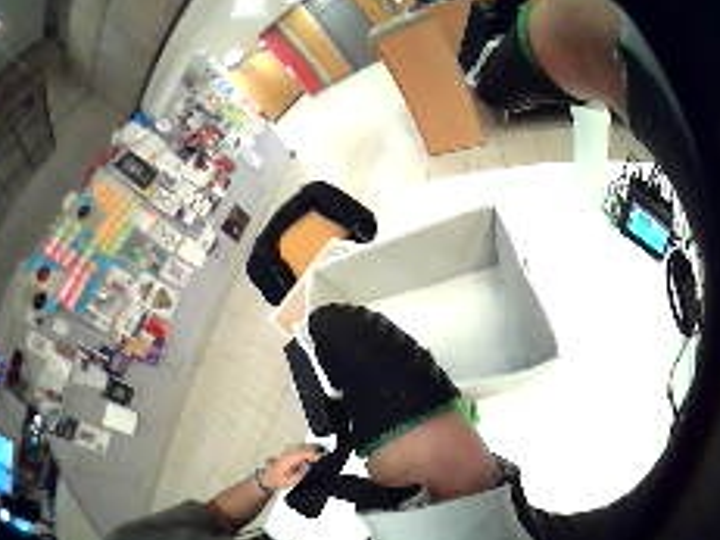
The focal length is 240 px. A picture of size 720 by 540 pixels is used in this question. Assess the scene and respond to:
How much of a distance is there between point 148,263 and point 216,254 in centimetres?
72.5

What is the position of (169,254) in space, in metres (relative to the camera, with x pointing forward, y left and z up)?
(1.738, 1.692, 0.149)

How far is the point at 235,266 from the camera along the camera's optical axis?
2.37m

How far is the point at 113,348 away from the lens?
120.4cm

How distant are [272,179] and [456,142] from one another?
2253mm

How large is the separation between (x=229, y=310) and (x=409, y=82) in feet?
8.28

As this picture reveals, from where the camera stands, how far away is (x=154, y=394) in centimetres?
143.6

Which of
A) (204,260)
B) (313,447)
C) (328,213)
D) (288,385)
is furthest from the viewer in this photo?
(204,260)

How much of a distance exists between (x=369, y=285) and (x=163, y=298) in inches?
81.92

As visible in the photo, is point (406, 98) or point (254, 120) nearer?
point (406, 98)

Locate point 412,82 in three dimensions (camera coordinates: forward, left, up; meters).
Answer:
(1.491, -0.453, 1.331)

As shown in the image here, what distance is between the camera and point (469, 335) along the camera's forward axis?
15.43 inches

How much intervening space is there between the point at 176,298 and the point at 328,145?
2.58 metres

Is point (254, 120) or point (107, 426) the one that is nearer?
point (107, 426)

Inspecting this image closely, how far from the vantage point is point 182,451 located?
137.5cm

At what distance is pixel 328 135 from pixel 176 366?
11.055 feet

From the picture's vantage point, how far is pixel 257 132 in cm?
274.1

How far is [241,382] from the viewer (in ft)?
5.19

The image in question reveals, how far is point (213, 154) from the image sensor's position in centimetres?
217.7

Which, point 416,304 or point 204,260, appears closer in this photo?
point 416,304

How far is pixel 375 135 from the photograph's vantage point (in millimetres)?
2536

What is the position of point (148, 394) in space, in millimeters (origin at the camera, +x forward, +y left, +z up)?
(1386, 1737, -1111)

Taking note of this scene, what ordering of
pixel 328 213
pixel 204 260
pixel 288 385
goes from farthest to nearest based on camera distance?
pixel 204 260 → pixel 288 385 → pixel 328 213
